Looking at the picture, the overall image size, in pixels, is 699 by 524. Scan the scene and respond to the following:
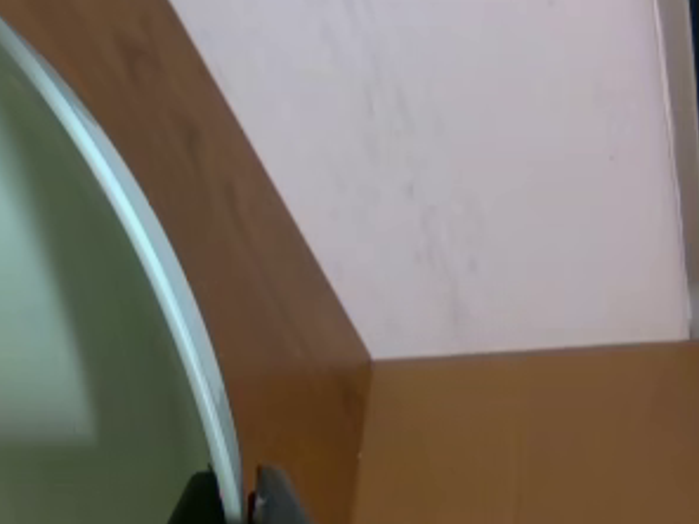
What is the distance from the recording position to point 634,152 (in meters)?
0.714

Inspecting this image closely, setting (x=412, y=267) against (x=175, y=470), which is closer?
(x=175, y=470)

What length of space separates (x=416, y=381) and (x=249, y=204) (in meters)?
0.344

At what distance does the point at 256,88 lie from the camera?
697 mm

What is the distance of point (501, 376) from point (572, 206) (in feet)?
0.792

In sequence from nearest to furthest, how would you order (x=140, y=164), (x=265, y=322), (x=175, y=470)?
(x=175, y=470) < (x=140, y=164) < (x=265, y=322)

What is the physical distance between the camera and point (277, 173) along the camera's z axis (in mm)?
774

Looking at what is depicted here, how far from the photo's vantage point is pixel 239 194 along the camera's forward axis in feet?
2.328

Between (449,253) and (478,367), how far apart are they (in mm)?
173

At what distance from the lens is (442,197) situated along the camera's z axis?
773 millimetres

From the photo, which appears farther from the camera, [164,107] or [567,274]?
[567,274]

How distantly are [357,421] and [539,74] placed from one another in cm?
45.3

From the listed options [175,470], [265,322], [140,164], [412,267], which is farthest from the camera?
[412,267]

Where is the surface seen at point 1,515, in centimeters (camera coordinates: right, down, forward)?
(-5.5, 4.1, 11.5)

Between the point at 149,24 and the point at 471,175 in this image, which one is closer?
the point at 149,24

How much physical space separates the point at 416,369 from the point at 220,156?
1.332ft

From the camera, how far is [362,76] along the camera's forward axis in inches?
26.63

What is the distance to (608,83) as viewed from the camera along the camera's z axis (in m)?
0.664

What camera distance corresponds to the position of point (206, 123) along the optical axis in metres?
0.666

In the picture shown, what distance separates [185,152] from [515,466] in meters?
0.481

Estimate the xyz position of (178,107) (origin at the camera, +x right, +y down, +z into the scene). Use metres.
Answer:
(-0.142, -0.128, 0.620)

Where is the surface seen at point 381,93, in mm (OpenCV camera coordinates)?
(25, -149, 688)

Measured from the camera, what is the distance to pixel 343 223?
81.8 cm
